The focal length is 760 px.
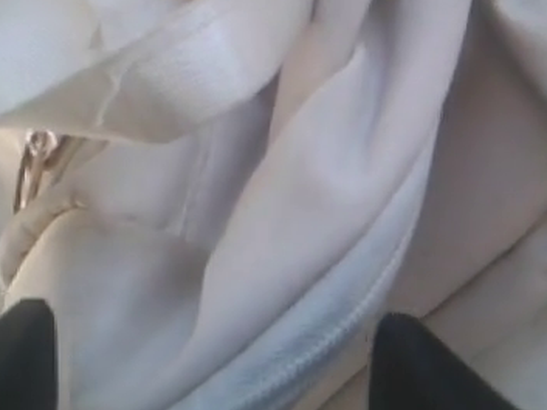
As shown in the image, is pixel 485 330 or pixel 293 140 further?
pixel 485 330

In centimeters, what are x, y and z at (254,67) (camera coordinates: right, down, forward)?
(-0.3, -2.3, 12.9)

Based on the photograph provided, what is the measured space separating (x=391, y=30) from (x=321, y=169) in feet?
0.106

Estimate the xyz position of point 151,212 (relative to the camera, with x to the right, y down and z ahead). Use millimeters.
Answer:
(-24, 2, 148)

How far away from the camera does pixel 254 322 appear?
0.415 feet

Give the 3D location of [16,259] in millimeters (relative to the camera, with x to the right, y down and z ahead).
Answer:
(-57, 12, 166)

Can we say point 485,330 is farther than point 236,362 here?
Yes

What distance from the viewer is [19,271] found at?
0.533ft

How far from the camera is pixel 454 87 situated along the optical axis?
178 mm

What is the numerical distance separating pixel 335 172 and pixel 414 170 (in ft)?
0.047

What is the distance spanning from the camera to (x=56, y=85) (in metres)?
0.120

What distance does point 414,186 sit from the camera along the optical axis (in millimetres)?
134

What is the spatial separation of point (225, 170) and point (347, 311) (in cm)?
4.8

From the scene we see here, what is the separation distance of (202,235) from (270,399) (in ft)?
0.132

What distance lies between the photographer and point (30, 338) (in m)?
0.101

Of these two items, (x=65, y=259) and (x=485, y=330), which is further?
(x=485, y=330)

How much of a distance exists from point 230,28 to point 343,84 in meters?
0.025

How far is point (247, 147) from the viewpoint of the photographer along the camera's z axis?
0.536ft

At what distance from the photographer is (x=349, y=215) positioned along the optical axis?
128mm

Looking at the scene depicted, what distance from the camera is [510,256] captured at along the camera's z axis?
0.620ft

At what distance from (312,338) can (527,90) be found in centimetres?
8.0
